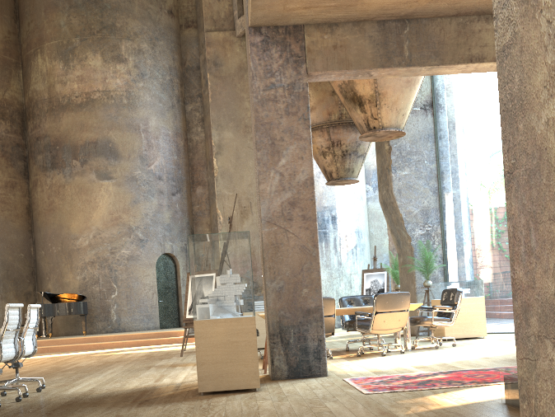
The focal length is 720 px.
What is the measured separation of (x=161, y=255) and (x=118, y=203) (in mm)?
2044

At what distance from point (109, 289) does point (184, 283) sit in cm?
243

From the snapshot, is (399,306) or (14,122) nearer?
(399,306)

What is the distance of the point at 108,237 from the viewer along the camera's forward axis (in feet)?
69.3

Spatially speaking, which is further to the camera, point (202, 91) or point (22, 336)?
point (202, 91)

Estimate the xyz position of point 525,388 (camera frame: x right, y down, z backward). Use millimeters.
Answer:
(440, 317, -1255)

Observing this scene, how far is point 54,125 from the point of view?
2181 cm

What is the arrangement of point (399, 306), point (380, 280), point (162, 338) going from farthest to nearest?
point (162, 338) → point (380, 280) → point (399, 306)

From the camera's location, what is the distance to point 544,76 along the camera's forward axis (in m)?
1.16

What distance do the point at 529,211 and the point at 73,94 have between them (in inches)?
854

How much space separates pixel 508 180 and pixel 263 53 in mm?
7074

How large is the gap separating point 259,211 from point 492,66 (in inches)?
121

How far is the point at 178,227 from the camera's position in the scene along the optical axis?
73.3 ft

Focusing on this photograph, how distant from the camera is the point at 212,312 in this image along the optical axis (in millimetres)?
28077

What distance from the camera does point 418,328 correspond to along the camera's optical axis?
13608 mm

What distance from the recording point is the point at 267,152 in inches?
316

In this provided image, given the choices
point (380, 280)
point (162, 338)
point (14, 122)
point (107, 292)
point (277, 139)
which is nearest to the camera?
point (277, 139)

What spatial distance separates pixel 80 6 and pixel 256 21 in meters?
15.5

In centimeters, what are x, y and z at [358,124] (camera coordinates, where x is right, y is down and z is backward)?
(142, -144, -1299)

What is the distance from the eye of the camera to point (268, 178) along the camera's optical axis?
26.3 ft

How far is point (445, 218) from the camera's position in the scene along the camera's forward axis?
2741 cm

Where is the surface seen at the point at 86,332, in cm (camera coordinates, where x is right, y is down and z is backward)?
(-557, 360, -2079)
